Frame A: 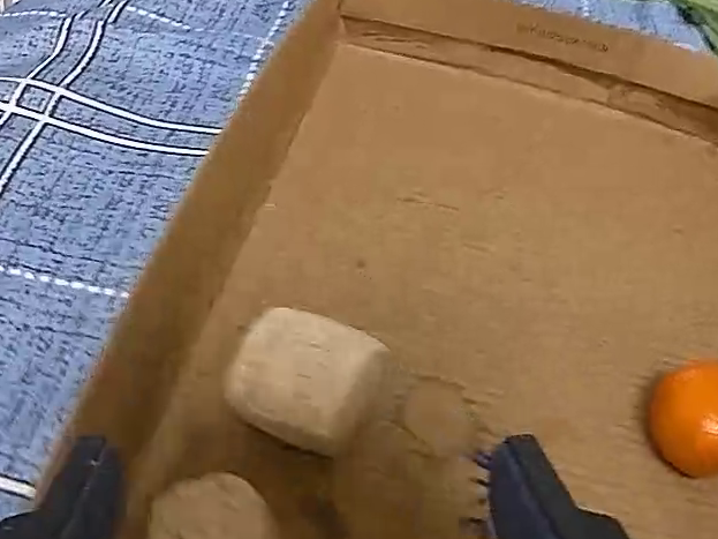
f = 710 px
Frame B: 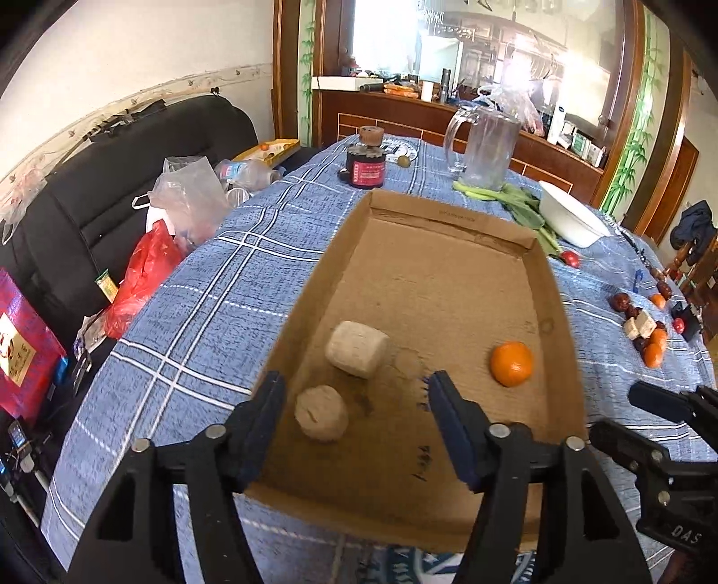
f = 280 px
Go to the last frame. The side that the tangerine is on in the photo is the right.
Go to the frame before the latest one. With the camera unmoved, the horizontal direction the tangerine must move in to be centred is left.
